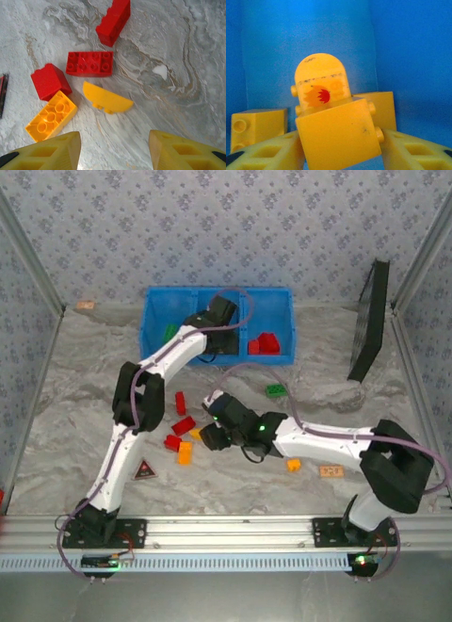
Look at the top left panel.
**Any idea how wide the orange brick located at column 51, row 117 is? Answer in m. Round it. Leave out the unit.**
0.04

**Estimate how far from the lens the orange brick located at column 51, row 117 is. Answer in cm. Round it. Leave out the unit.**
17

